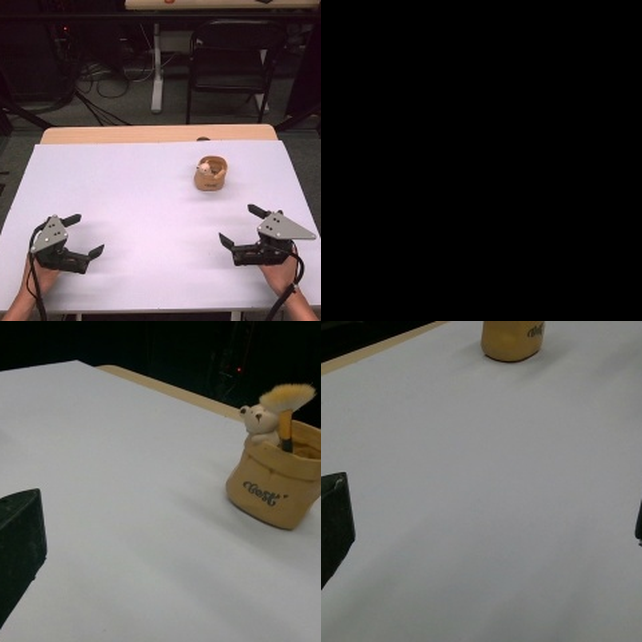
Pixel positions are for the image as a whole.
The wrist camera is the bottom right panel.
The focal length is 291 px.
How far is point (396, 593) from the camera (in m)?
0.15
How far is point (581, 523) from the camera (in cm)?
18.1
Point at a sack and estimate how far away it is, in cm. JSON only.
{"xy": [512, 337], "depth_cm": 34.5}
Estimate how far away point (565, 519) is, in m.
0.18
